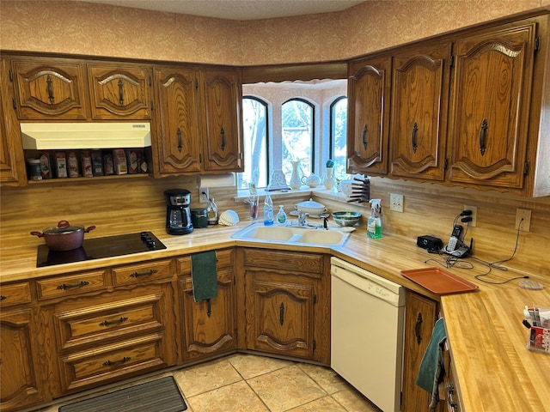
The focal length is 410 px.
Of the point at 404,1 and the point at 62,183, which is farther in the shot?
the point at 62,183

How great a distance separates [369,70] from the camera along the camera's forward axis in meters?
2.55

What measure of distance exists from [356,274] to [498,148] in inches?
38.6

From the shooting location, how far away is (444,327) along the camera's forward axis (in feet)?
5.28

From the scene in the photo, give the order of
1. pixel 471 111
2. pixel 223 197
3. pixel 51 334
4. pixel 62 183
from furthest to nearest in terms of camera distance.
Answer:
pixel 223 197
pixel 62 183
pixel 51 334
pixel 471 111

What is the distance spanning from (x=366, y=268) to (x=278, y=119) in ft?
6.12

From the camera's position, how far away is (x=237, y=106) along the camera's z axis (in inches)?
119

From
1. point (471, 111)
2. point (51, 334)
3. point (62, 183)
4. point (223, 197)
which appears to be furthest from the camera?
point (223, 197)

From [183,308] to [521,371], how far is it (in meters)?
2.00

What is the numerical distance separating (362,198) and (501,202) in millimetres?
1053

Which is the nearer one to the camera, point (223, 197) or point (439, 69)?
point (439, 69)

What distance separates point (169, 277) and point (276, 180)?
1411 mm

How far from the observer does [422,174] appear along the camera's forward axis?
2283 millimetres

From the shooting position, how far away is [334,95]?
3.70 m

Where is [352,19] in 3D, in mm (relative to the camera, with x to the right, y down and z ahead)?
(506, -1216, 2648)

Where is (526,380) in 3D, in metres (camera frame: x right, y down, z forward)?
(0.74, 0.52, 1.20)

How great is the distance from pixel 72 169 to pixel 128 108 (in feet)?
1.81

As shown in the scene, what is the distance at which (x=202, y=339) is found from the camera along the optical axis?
2803 mm

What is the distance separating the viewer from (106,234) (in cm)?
299

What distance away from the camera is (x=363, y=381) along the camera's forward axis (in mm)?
2381

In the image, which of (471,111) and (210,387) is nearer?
(471,111)

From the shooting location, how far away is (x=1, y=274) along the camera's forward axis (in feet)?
7.18

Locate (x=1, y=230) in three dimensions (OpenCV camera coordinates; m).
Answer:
(-1.80, 0.16, 2.67)
